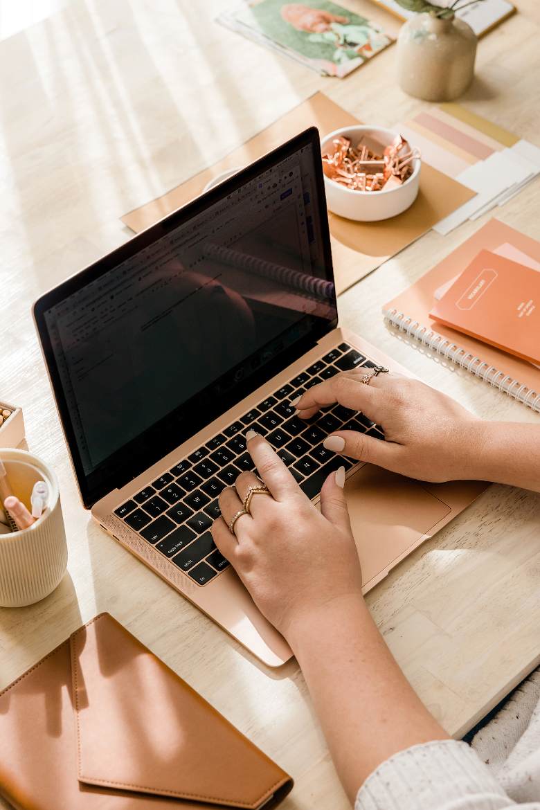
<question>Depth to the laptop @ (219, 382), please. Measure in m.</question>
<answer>1.242 m</answer>
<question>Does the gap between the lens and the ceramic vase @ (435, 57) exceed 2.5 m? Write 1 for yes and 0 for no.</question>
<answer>0</answer>
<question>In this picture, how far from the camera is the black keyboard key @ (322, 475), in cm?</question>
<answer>121.3 cm</answer>
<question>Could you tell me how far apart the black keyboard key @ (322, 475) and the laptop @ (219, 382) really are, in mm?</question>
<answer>126 mm</answer>
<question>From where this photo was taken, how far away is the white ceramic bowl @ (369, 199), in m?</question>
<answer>1.418 m</answer>
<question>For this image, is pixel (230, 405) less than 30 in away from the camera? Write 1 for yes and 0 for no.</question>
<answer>0</answer>
